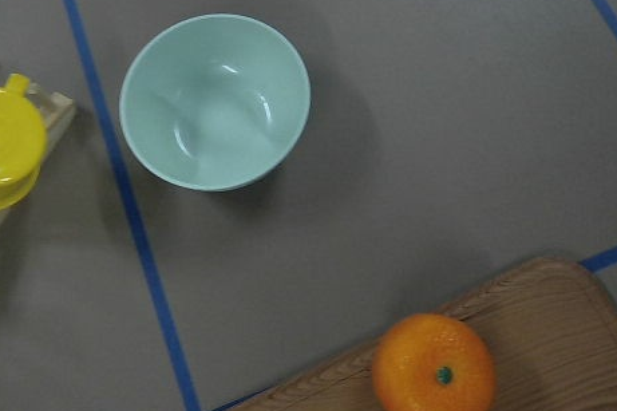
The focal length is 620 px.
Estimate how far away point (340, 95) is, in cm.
49.0
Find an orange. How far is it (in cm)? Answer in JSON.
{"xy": [432, 366], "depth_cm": 36.0}
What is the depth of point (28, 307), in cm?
45.9
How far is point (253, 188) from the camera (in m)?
0.47
